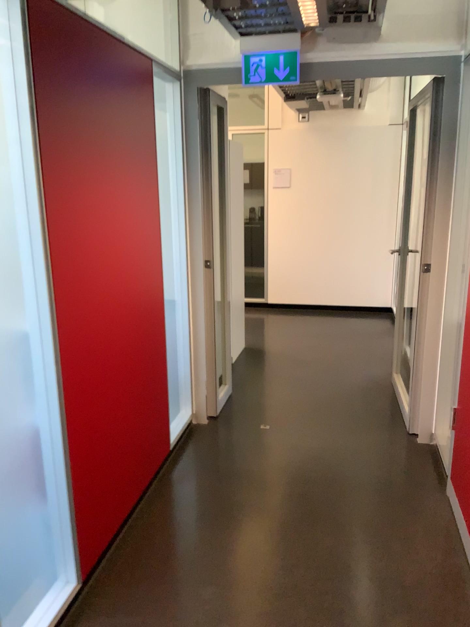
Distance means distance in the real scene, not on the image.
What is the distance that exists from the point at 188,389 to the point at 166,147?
1535 mm

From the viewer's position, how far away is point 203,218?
3.27 meters

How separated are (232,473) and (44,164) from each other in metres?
1.94

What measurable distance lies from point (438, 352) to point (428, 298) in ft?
1.05

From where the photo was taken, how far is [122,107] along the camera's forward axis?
226 cm

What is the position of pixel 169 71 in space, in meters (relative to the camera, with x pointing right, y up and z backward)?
(-0.37, 1.35, -3.00)

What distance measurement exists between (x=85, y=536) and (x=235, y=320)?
2.82 meters

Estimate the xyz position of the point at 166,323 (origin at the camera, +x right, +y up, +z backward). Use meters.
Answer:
(-0.43, -0.11, -3.34)

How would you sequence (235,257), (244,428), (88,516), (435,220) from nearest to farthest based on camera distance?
(88,516) → (435,220) → (244,428) → (235,257)

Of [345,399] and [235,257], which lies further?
[235,257]

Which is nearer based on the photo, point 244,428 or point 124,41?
point 124,41

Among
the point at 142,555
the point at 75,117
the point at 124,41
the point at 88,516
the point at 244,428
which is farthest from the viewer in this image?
the point at 244,428

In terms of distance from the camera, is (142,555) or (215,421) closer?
(142,555)

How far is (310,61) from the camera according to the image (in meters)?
2.84

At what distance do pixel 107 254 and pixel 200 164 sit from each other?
4.09 feet

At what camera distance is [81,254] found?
1.93 metres

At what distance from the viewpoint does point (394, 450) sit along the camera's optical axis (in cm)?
312

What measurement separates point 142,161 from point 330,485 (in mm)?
1910

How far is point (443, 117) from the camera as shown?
9.19ft

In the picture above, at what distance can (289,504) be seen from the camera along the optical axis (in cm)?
261

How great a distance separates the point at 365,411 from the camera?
12.0 feet

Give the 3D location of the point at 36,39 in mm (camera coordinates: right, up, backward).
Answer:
(-602, 816, -1599)

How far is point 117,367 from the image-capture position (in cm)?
231
